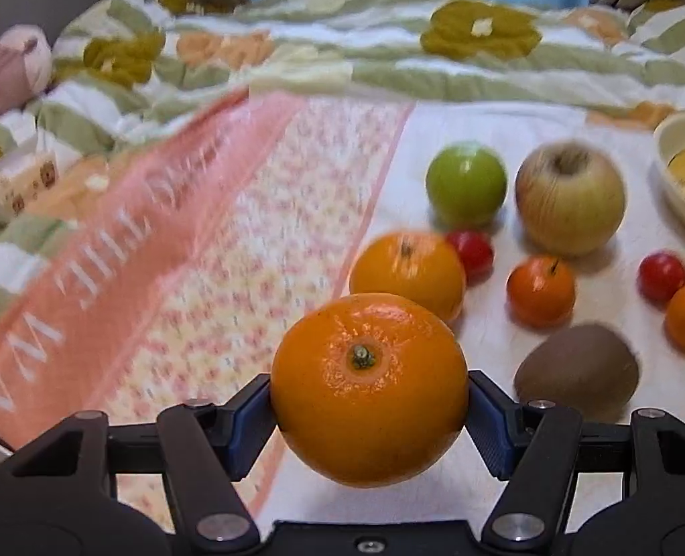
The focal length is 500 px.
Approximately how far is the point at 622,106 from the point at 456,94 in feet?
1.006

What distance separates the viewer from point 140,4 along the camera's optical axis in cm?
117.3

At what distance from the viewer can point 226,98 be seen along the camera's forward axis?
1.556 ft

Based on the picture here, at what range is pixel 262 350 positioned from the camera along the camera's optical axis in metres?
0.281

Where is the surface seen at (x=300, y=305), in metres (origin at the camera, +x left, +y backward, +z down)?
(0.025, -0.300, 0.016)

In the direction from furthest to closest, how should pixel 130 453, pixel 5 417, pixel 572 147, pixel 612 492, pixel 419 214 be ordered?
pixel 419 214 > pixel 572 147 > pixel 5 417 > pixel 612 492 > pixel 130 453

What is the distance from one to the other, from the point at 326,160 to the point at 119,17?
110.9 centimetres

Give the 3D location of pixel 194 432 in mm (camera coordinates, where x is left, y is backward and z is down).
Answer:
(31, -97, 32)

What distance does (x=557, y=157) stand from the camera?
11.06 inches

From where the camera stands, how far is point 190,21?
120.5cm

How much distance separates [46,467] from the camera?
0.078 metres

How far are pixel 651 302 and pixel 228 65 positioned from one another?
38.26 inches

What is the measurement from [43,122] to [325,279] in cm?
85.1

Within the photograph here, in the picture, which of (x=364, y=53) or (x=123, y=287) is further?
(x=364, y=53)

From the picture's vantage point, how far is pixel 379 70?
34.42 inches

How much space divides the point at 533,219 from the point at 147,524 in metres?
0.275

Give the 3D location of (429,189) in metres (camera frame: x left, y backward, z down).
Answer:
(-0.056, -0.320, -0.058)

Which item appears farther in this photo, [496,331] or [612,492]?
[496,331]

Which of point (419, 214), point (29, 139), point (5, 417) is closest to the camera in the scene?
point (5, 417)

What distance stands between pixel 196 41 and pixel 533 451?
1177 millimetres

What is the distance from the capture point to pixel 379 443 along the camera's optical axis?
0.123 meters

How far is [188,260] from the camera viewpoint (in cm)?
33.5

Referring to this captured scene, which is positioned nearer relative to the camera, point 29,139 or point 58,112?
point 29,139
